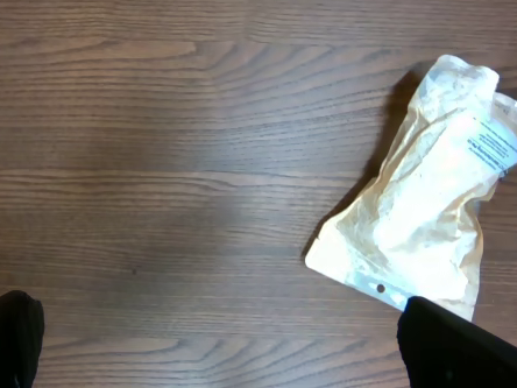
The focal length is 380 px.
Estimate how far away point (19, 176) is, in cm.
35.7
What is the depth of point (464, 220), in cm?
33.5
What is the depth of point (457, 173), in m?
0.316
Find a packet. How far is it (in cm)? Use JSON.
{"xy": [397, 247], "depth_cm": 33.1}
